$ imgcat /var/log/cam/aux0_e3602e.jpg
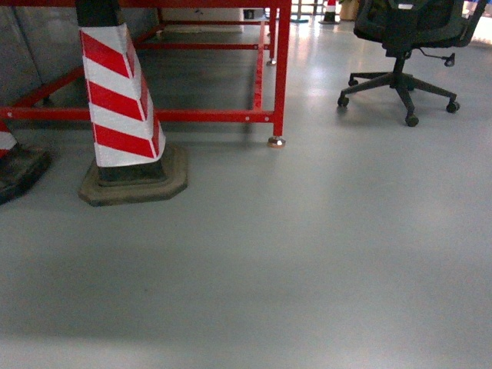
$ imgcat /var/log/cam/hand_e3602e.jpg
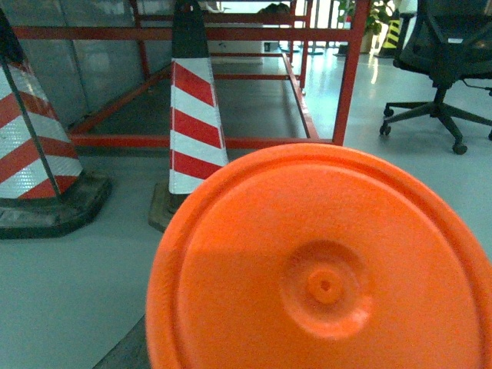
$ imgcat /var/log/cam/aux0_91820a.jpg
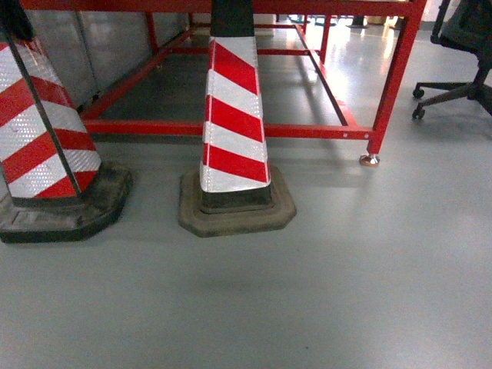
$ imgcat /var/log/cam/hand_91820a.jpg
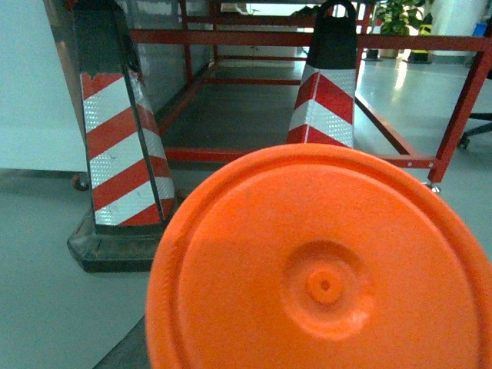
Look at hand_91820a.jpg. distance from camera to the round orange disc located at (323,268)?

9.2 cm

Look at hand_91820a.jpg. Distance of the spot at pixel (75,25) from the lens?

66.8 cm

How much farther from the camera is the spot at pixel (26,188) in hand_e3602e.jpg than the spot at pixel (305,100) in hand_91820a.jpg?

16.5 cm

